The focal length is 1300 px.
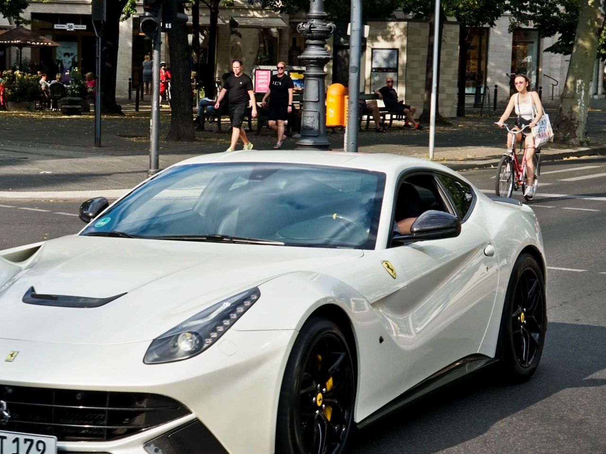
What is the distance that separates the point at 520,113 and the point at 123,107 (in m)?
29.8

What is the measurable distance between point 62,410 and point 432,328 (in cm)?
214

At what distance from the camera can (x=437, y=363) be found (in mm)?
6330

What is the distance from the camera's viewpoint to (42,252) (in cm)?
592

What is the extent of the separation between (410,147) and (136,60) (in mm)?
28379

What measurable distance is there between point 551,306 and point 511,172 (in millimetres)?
8798

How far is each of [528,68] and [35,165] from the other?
148 feet

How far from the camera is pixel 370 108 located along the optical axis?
118 feet

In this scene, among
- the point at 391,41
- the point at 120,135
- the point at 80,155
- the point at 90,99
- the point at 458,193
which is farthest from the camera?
the point at 391,41

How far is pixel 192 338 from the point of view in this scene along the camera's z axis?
15.8 ft

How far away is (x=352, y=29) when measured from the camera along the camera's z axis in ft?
66.5

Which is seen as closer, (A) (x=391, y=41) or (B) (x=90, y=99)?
(B) (x=90, y=99)

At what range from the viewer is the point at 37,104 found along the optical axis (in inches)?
1658

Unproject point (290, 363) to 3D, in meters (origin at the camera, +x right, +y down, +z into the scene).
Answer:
(-0.05, 0.52, 5.00)

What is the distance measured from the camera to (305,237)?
6.02 meters

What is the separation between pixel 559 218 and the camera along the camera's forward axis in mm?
16871

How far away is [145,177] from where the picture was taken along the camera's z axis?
2128cm

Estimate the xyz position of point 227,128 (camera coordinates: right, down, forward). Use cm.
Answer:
(-205, -267, 3528)

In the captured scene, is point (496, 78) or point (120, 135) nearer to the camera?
point (120, 135)

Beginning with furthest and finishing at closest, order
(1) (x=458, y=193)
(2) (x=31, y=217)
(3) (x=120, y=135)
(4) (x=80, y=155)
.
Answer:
(3) (x=120, y=135), (4) (x=80, y=155), (2) (x=31, y=217), (1) (x=458, y=193)

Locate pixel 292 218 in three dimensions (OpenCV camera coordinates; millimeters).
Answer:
(-48, -38, 6129)

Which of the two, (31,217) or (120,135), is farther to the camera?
(120,135)

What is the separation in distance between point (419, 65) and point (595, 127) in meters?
9.21
